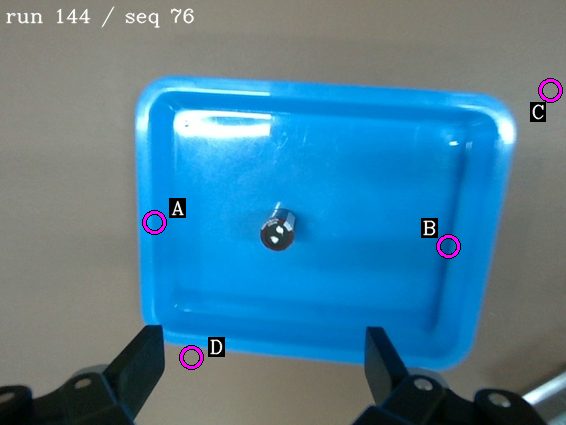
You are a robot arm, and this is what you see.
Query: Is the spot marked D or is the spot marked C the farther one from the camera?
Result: the spot marked D
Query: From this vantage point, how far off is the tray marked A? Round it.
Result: 33 cm
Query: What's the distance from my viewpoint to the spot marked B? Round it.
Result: 34 cm
